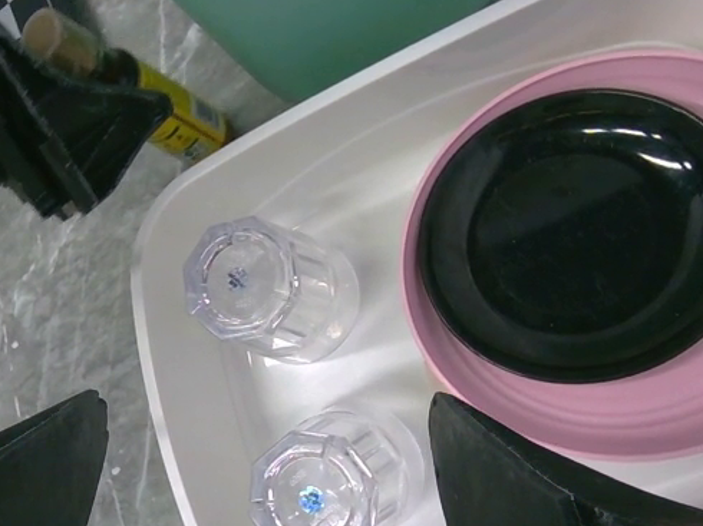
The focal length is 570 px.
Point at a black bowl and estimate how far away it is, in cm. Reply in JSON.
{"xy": [577, 240], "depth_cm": 28.8}
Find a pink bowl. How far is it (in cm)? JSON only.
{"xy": [666, 412], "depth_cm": 27.1}
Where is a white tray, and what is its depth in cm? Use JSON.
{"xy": [335, 168], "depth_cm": 34.2}
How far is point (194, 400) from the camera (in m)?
0.339
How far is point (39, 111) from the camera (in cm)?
24.9
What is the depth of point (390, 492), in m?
0.285
